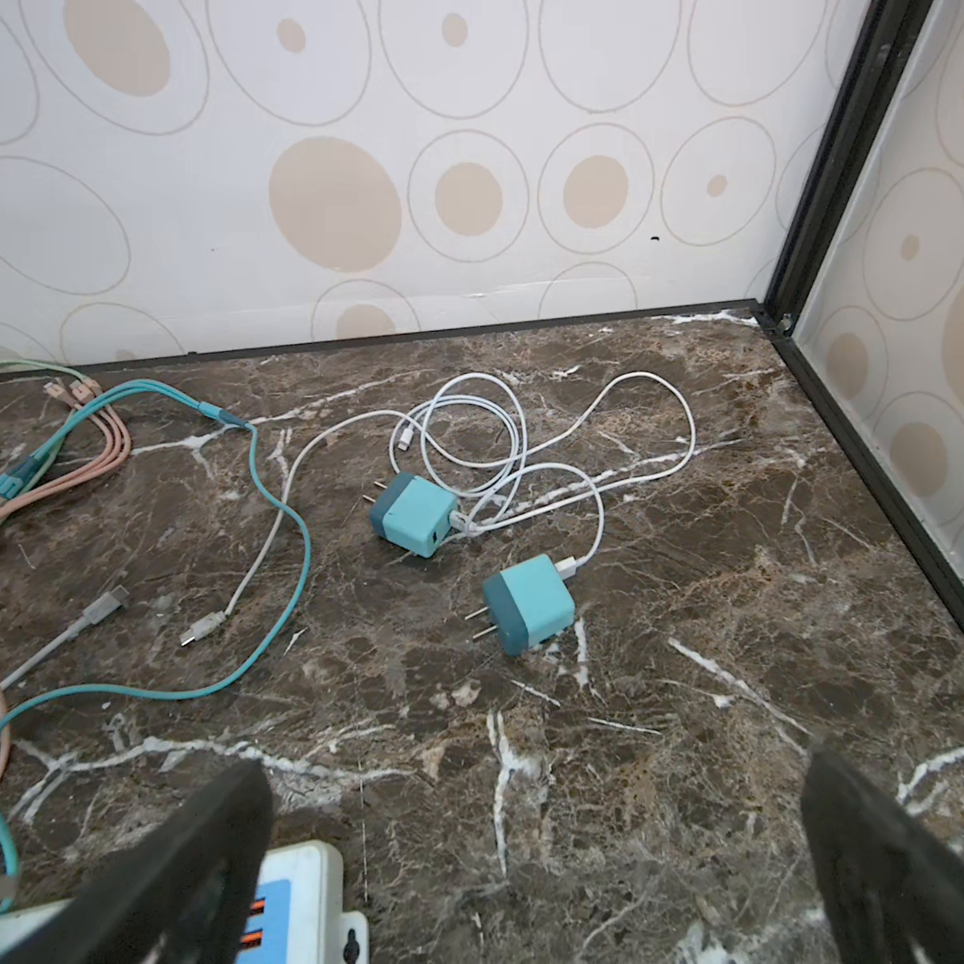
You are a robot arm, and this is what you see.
The horizontal and vertical correction to target the long white power strip is 93 mm left and 166 mm down.
The gripper's remaining advance to be level with the long white power strip is 58 mm.
To reach the plug at 411,513, the hand has to go left.
The gripper's remaining advance to be level with the plug at 411,513 is 242 mm.
